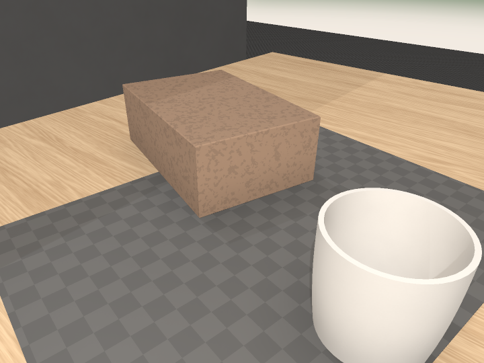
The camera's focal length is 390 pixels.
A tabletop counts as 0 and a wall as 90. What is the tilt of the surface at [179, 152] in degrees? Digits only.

90

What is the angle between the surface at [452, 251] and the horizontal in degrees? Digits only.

89

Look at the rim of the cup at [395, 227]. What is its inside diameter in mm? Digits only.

65

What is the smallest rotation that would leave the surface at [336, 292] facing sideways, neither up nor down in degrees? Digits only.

2

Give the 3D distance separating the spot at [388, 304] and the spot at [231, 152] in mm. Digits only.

158

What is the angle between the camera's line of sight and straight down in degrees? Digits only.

59

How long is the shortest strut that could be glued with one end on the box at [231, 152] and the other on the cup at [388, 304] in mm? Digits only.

99

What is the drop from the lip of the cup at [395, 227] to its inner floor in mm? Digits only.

63

